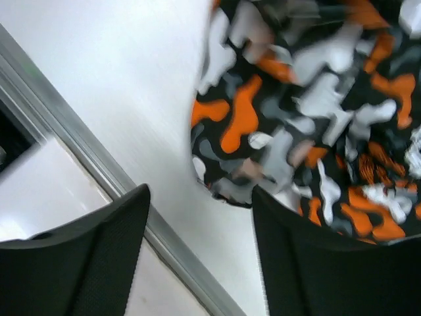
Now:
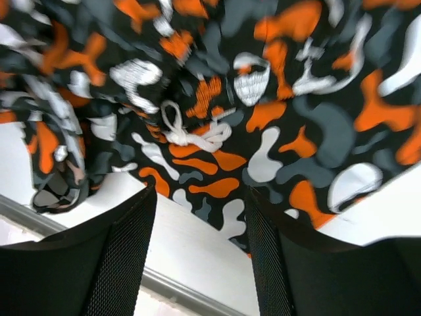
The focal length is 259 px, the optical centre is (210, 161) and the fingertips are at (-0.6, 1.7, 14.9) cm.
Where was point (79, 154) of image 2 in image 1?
[283, 159]
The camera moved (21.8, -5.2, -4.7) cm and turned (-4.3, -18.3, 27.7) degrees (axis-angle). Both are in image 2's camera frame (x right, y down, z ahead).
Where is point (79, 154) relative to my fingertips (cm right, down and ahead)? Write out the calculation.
In image 1: (283, 159)
Lens distortion: small
Without the rotation = (283, 159) rotated by (4.3, 18.3, -27.7) degrees = (366, 77)
Shift in x = 366 - 79 = 287 px
Pixels from centre = 366 - 210 = 156 px
Depth = (focal length * move right - pixels from centre * move ahead) / shift = (259 * 21.8 - 156 * (-4.7)) / 287 = (5646.2 - (-733.2)) / 287 = 6379.4 / 287 = 22.2 cm
Right of the camera = (x - centre x) * depth / focal length = (79 - 210) * 22.2 / 259 = -11.2 cm
Down from the camera = (y - centre y) * depth / focal length = (154 - 161) * 22.2 / 259 = -0.6 cm
From the fingertips = (right, down, depth) - fingertips = (-11.2, -0.6, 22.2) - (-0.6, 1.7, 14.9) = (-10.6, -2.3, 7.3) cm
Between the fingers? no
